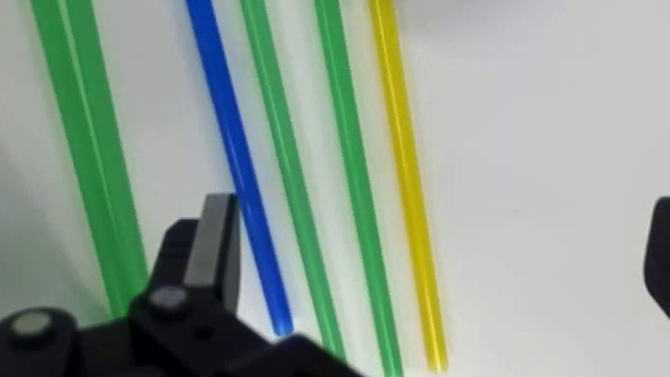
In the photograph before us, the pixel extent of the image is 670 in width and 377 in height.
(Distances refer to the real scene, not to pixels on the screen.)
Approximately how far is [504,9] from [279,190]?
99 mm

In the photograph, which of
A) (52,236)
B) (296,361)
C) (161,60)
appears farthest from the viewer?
(52,236)

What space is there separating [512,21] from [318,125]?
2.91 inches

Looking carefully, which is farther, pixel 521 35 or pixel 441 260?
pixel 441 260

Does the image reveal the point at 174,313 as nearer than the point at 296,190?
Yes

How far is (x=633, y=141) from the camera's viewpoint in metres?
0.28

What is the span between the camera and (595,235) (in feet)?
0.96

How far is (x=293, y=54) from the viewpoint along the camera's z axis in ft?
0.81

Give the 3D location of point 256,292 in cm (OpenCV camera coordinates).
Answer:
(-3.0, 3.9, 28.8)

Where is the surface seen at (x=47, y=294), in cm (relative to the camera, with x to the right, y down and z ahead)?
(-10.7, 3.9, 27.8)

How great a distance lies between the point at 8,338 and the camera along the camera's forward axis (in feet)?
0.34

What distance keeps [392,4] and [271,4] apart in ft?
0.13

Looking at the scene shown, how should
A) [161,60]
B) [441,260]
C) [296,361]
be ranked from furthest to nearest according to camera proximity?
[441,260], [161,60], [296,361]

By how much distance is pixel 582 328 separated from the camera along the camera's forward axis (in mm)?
314

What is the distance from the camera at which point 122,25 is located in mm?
235

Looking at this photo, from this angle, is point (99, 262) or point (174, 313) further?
point (99, 262)

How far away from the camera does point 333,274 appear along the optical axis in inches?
11.35

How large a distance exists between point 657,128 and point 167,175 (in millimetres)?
176

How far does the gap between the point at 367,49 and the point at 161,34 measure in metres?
0.07

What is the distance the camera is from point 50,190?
0.26 m

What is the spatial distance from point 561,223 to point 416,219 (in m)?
0.06

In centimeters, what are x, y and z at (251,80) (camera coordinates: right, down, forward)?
(-2.8, -3.6, 24.9)

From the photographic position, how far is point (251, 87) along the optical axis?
0.25m
